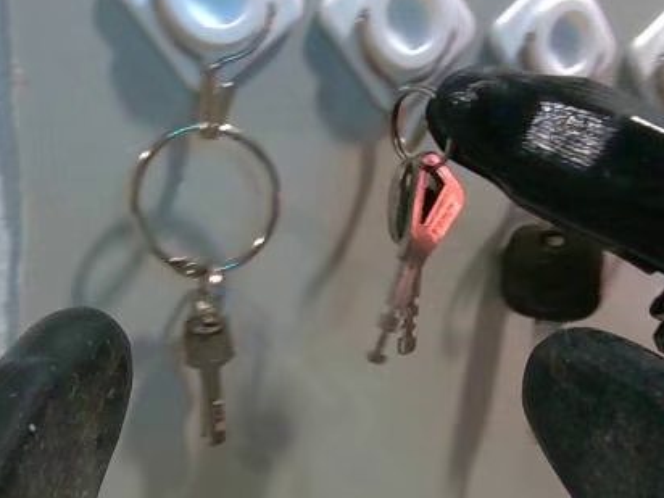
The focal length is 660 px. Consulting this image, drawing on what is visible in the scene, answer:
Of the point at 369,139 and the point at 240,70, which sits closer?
the point at 240,70

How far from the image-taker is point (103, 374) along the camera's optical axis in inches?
3.33

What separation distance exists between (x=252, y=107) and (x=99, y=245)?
5.8cm

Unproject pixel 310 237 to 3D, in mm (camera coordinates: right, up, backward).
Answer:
(-7, 3, -201)

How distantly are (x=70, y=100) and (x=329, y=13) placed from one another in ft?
0.250

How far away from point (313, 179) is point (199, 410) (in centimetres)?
7.9

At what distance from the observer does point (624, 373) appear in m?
0.083

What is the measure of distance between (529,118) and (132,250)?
0.352ft

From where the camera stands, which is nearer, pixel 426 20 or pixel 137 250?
pixel 137 250

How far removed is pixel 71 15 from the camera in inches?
6.43

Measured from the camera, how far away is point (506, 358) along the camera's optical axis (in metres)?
0.243

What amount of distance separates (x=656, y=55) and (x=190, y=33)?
0.168 meters

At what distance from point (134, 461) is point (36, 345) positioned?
0.402ft

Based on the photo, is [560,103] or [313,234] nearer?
[560,103]

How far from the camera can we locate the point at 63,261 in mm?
173

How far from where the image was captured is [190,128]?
178mm

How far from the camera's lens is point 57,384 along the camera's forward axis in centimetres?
7.0

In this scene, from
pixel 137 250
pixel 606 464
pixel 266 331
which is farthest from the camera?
pixel 266 331

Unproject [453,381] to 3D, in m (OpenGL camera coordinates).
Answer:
(0.043, -0.048, -0.234)

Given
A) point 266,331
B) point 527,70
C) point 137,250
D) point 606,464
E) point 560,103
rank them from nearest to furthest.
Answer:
point 606,464 → point 560,103 → point 137,250 → point 266,331 → point 527,70

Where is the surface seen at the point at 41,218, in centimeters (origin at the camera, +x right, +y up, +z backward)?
(-7.8, 0.8, -16.9)

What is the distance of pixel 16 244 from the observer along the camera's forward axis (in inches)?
6.60

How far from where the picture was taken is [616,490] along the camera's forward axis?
0.262 feet
